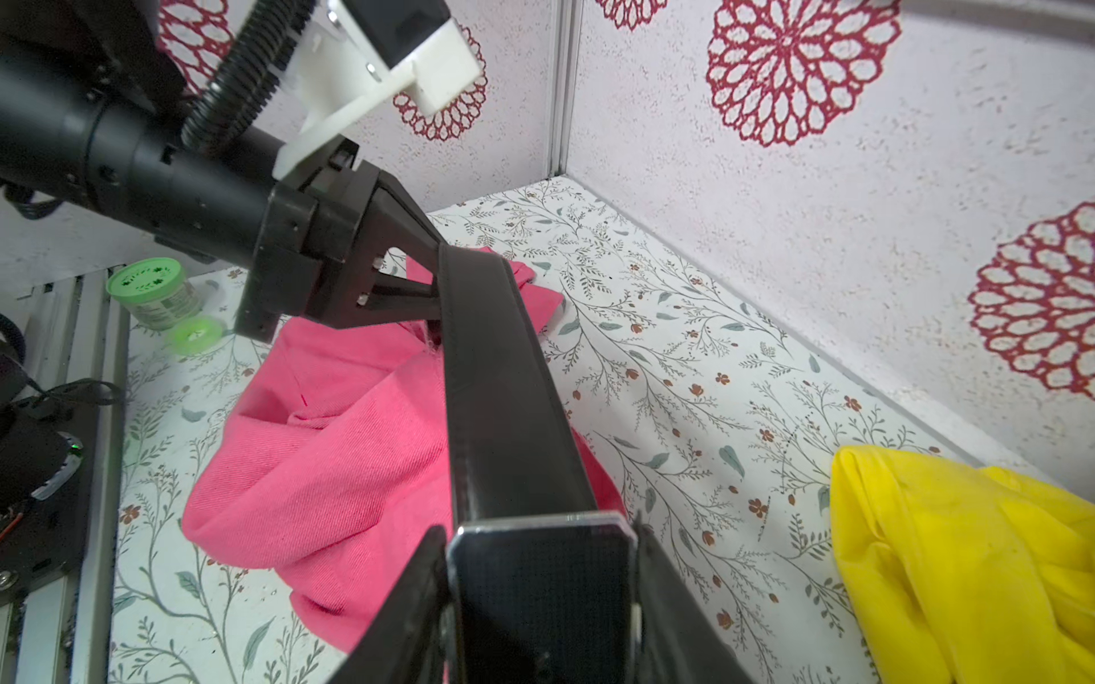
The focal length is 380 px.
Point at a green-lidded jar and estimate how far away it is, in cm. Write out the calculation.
Pixel: (150, 288)
Opposite edges: (136, 263), (170, 326)
Span in the image = √((170 - 136)² + (326 - 263)²) = 72 px
Real span ≈ 8.2 cm
Depth = focal length · real span / span in the image = 380 · 8.2 / 72 = 43.3 cm
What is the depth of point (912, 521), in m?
0.32
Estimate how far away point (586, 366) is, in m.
0.46
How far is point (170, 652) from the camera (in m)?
0.27
